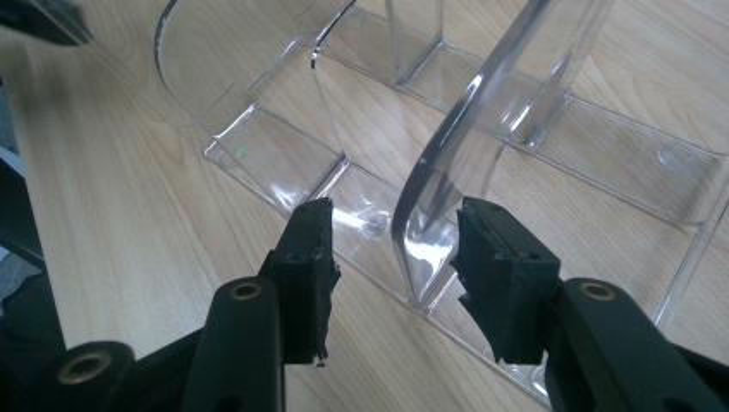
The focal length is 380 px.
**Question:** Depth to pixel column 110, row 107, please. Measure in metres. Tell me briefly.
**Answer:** Pixel column 110, row 107 sits 0.262 m from the camera.

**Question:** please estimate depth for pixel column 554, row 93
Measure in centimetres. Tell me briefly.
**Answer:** The camera is separated from pixel column 554, row 93 by 20.4 cm.

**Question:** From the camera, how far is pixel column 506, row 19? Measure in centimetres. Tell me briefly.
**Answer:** Pixel column 506, row 19 is at a depth of 23.0 cm.

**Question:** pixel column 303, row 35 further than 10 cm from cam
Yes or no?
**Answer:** Yes

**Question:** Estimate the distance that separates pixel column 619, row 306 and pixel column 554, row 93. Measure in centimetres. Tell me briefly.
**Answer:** Pixel column 619, row 306 and pixel column 554, row 93 are 17.3 cm apart.

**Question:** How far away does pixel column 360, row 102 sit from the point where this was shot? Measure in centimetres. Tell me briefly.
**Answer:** The camera sees pixel column 360, row 102 at a depth of 22.5 cm.

